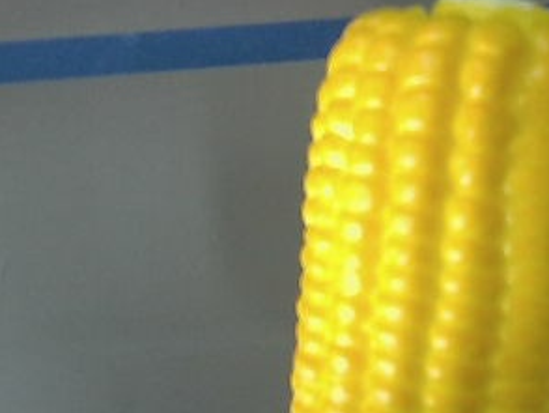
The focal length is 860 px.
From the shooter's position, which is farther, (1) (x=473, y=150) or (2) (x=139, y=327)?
(2) (x=139, y=327)

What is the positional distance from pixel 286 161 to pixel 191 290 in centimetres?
4.2

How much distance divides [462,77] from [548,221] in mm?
23

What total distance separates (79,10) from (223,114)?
0.138ft

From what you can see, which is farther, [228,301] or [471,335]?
[228,301]

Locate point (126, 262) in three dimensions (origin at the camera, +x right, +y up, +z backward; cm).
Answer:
(-3.7, -1.4, -22.5)

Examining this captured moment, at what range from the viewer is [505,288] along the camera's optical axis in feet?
0.380

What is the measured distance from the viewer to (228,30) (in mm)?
216

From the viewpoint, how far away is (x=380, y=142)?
11.9 centimetres

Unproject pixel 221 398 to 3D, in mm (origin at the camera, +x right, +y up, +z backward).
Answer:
(-14, -51, -231)

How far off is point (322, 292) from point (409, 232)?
0.018m

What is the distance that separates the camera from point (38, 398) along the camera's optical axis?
23.1cm

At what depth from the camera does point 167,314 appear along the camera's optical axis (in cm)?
22.7

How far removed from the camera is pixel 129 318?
0.745ft

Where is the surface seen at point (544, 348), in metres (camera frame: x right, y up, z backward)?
(0.037, -0.020, -0.117)

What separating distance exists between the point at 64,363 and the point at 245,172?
0.068 m

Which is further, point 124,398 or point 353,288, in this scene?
point 124,398

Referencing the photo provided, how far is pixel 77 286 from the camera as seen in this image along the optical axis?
226 millimetres

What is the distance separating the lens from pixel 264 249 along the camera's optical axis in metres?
0.224

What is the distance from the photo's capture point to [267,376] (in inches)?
9.06

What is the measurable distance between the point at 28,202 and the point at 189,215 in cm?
3.9
